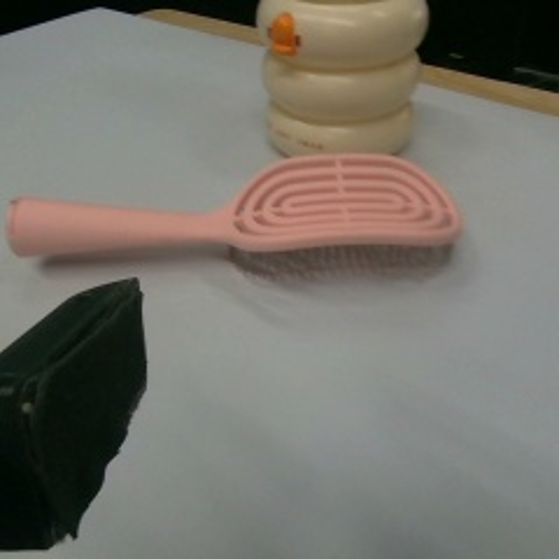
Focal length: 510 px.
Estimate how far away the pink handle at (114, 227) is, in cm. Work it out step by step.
True span ≈ 10.1 cm
Edge pixels: (8, 227), (220, 227)
Span in the image = 220 − 8 = 212 px
Distance from the camera = focal length × true span / span in the image = 510 × 10.1 / 212 = 24.3 cm
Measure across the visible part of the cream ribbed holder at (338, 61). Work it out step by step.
True span ≈ 9.5 cm
Edge pixels: (264, 78), (418, 78)
Span in the image = 418 − 264 = 154 px
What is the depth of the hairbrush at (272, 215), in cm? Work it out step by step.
True span ≈ 21.8 cm
Edge pixels: (7, 226), (454, 209)
Span in the image = √((454 − 7)² + (226 − 209)²) = 447 px
Distance from the camera = focal length × true span / span in the image = 510 × 21.8 / 447 = 24.9 cm
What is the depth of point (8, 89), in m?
0.448
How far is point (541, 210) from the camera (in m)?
0.297
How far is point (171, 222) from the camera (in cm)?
25.3
